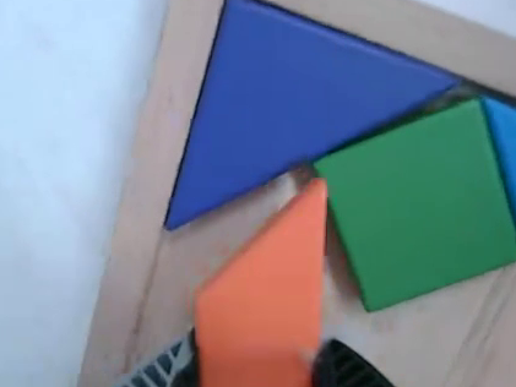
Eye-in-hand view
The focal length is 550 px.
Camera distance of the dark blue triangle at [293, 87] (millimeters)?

Somewhere near 108 mm.

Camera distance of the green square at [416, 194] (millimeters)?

Somewhere near 112 mm.

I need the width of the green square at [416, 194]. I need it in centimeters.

Roughly 3.3 cm.

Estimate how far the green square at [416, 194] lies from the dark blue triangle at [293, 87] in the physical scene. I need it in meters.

About 0.033 m apart.

